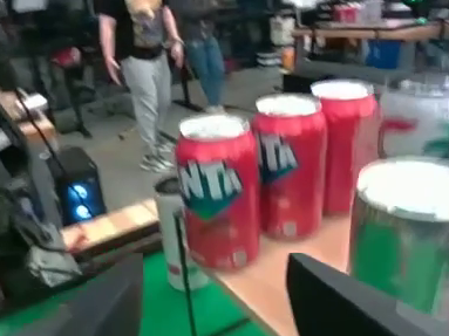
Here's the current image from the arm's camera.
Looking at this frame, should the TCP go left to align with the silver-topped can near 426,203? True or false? False
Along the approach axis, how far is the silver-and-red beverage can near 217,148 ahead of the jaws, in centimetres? 17.7
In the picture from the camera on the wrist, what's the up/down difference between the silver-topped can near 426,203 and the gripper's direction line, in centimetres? up: 0.6
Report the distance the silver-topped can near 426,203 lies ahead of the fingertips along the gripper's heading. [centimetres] 4.2
